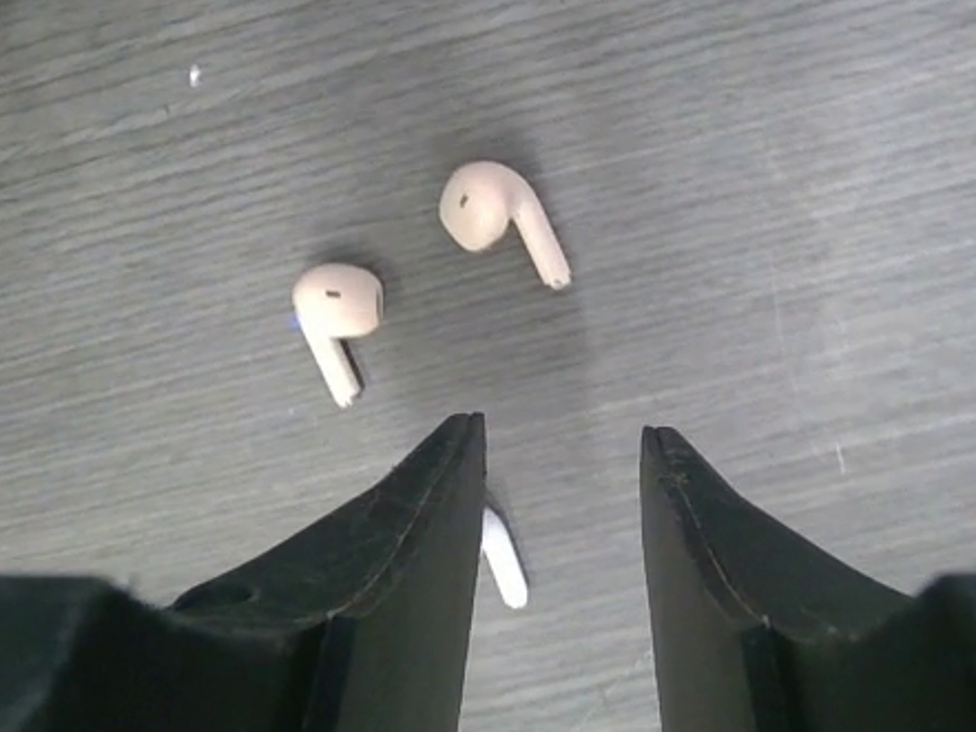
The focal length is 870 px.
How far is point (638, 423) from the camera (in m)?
0.194
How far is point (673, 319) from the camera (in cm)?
18.8
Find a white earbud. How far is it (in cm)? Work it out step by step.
Position in the image: (485, 193)
Edge pixels: (446, 190), (557, 240)
Span in the image = √((557 - 446)² + (240 - 190)²) = 122 px
True span ≈ 2.5 cm
Distance = focal length · true span / span in the image = 870 · 2.5 / 122 = 17.8 cm
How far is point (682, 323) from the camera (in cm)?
18.8
